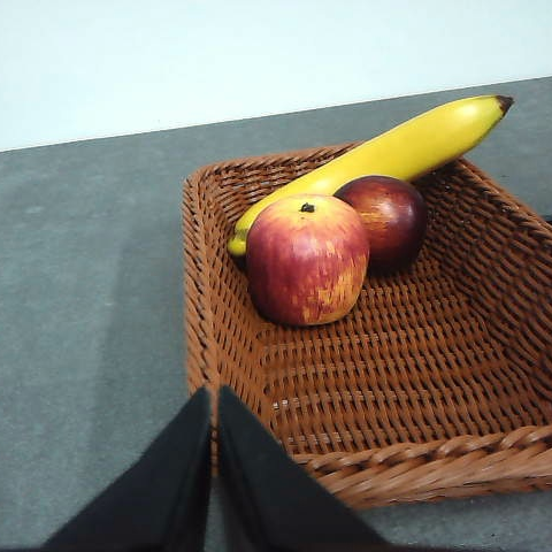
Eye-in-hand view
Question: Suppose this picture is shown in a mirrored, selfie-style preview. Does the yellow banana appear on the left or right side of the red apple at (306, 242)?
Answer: Left

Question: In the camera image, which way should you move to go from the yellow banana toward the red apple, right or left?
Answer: Left

